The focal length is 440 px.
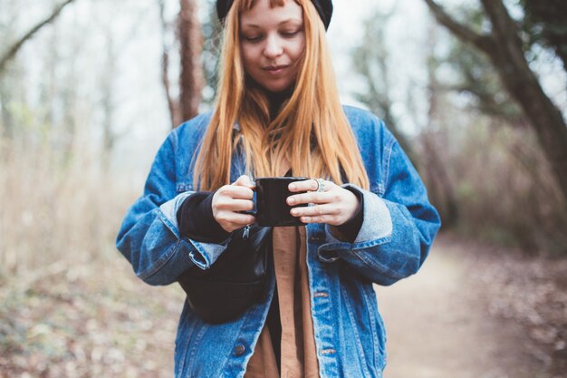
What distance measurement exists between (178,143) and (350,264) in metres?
0.66

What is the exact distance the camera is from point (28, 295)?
15.2 feet

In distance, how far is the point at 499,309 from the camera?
570cm

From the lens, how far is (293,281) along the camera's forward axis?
126 cm

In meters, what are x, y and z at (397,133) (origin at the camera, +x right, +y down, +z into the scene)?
(3.89, -1.89, 15.19)

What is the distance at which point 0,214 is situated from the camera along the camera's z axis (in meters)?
4.80

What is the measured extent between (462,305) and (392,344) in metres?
1.74

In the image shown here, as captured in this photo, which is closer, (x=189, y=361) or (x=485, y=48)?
(x=189, y=361)

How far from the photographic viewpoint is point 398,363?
14.3 ft

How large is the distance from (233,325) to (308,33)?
88cm

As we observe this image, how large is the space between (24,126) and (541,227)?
827 centimetres

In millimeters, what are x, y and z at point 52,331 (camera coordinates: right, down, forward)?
(-2035, 1255, 3922)

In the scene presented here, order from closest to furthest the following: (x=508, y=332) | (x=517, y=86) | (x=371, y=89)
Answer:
(x=517, y=86)
(x=508, y=332)
(x=371, y=89)

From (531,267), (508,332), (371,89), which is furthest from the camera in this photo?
(371,89)

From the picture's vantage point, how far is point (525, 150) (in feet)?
22.2

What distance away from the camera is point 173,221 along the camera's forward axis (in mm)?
1188

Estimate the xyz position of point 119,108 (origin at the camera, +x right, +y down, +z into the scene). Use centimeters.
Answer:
(-620, -304, 1677)

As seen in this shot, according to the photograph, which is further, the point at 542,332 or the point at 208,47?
the point at 208,47

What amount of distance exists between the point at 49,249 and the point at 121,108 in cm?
1252

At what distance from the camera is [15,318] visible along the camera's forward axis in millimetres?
3910

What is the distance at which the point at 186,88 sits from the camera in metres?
3.24

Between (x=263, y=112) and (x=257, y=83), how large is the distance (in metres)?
0.10
